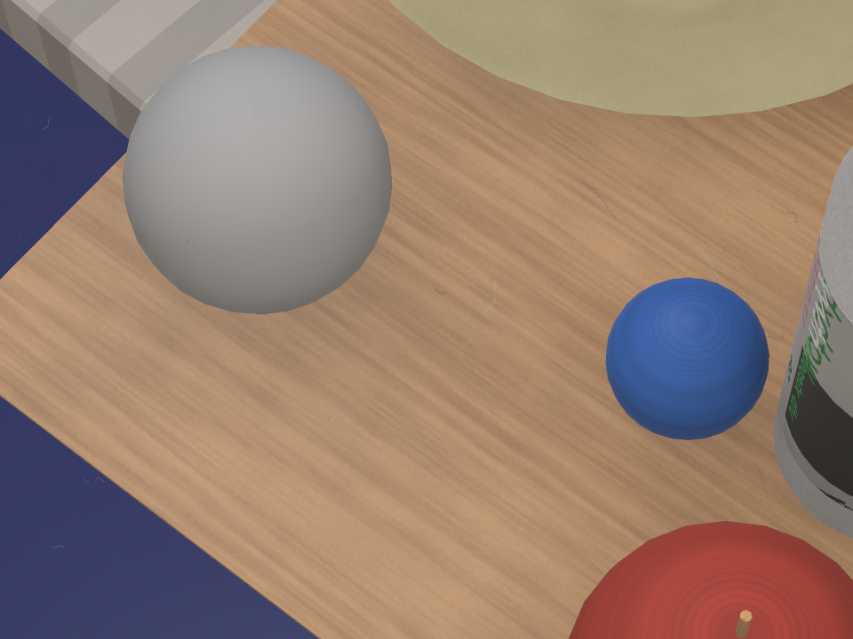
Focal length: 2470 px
The distance from the camera to the ball seen at [257, 179] is 582 millimeters.
Measured from the camera, the closer of the point at [123, 579] and the point at [634, 567] is the point at [634, 567].
The picture puts the point at [557, 49] at a depth of 656 millimeters.
From the point at [123, 579] to the point at [634, 567] it is 950 millimeters.
The range from the camera to the point at [641, 232] is 645 millimeters.
The point at [557, 49] and the ball seen at [257, 179] are 112 millimeters apart.
